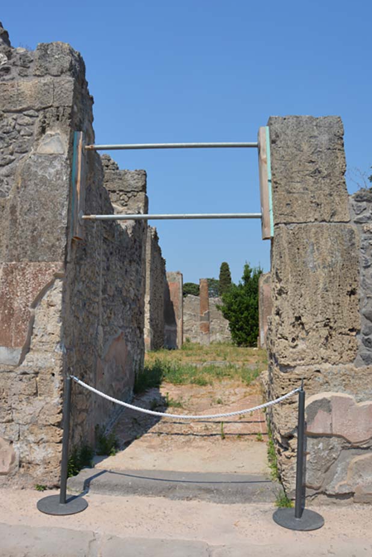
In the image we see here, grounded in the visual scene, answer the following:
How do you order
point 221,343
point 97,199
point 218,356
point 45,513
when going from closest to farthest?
point 45,513
point 97,199
point 218,356
point 221,343

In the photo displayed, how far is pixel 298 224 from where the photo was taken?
411cm

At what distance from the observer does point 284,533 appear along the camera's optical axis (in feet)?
10.9

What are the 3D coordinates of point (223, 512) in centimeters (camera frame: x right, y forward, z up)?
(28, 368, -174)

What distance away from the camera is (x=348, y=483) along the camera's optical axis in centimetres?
386

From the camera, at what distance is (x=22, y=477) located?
160 inches

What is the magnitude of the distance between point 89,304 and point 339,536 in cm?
294

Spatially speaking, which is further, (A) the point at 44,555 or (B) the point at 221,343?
(B) the point at 221,343

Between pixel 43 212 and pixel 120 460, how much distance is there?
2370 millimetres

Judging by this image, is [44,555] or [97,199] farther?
[97,199]

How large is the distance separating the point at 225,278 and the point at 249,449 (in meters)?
30.5

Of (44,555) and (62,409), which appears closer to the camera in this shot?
(44,555)

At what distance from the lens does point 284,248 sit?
13.4ft

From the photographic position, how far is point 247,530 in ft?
11.0

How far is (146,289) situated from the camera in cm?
1248

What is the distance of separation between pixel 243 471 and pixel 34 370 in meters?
1.99

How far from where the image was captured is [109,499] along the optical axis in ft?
12.7

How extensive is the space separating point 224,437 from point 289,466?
1332mm

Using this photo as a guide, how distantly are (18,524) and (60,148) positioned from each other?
299 centimetres

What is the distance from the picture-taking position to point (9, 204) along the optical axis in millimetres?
4332

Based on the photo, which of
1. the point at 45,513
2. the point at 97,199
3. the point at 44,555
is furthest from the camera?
the point at 97,199

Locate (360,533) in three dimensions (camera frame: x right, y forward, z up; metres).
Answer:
(1.19, 3.37, -1.74)

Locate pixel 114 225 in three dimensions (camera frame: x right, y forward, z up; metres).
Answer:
(-0.87, 6.03, 0.64)
